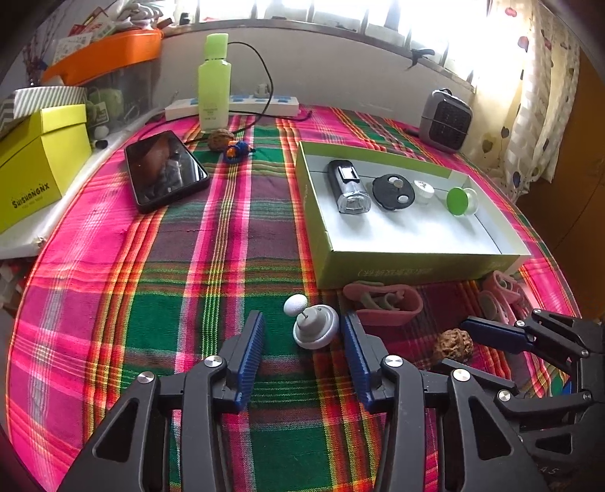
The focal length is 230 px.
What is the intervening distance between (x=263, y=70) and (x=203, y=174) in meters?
0.444

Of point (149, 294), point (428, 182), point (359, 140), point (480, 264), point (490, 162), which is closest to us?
point (149, 294)

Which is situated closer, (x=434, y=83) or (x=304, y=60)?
(x=304, y=60)

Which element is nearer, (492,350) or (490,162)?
(492,350)

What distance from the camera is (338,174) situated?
20.2 centimetres

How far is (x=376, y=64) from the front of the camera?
1.434 ft

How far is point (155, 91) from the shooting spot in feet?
1.287

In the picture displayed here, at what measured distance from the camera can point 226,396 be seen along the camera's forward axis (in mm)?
65

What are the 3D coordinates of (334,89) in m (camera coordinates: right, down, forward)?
(0.083, -0.438, 0.489)

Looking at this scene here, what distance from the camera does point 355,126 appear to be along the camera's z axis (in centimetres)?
38.1

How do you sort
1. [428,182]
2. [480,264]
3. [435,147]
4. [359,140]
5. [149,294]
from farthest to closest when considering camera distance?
[435,147] > [359,140] > [428,182] > [480,264] > [149,294]

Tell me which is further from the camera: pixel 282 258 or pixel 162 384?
pixel 282 258

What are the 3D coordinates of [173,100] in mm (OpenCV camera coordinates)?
(-330, -400, 427)

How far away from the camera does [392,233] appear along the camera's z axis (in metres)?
0.190

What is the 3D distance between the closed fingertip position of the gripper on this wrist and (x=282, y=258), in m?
0.044

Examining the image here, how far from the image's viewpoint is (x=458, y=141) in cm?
38.0

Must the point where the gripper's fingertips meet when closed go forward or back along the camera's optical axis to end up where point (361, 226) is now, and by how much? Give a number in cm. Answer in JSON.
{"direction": "forward", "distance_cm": 5.7}

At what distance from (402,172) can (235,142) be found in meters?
0.192

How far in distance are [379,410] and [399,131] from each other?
20.76 inches

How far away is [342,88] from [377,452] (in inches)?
26.84

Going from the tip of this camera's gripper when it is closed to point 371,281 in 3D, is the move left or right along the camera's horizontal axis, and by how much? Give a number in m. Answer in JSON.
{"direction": "right", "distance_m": 0.043}

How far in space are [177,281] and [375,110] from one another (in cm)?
66.0

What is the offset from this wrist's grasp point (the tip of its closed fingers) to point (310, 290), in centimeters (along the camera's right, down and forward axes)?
(0.5, -1.4, 1.3)

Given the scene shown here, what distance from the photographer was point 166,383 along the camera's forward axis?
0.065m

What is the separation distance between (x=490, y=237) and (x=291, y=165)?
0.259 metres

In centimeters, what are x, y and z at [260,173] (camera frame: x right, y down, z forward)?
(-4.1, -8.3, 21.7)

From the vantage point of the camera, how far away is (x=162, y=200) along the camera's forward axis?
172 millimetres
